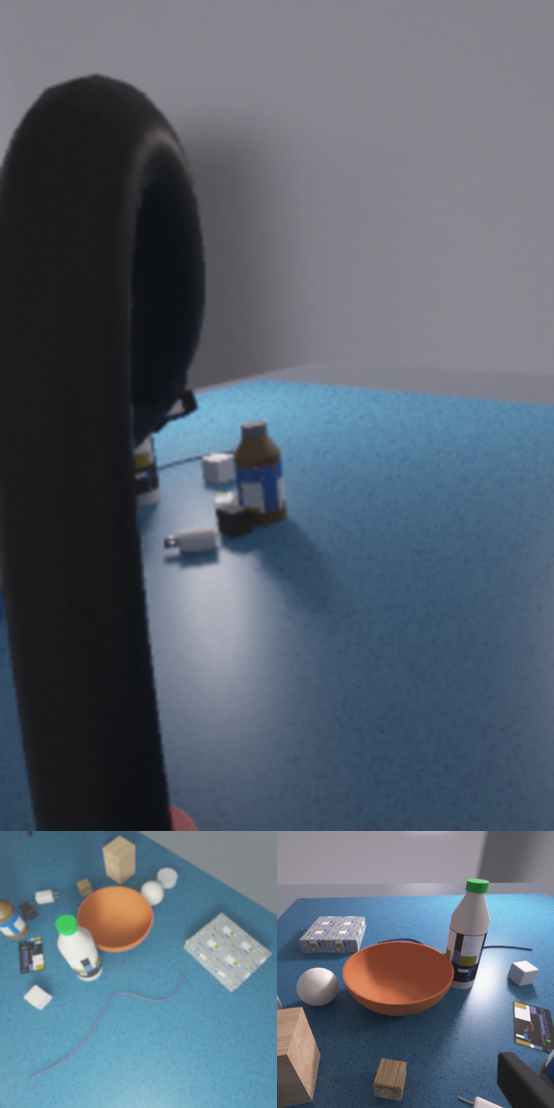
### Camera distance of the spot at <487, 1041>? (Unit: inches) Return JSON.
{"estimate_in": 10.5}

### How far back from the lens is the card at <533, 1027>? (Unit: inches) Return JSON.
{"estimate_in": 11.4}

### Is it the case that the spot at <437, 1013> lies farther from the camera than the bowl at <397, 977>? Return JSON.
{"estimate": false}

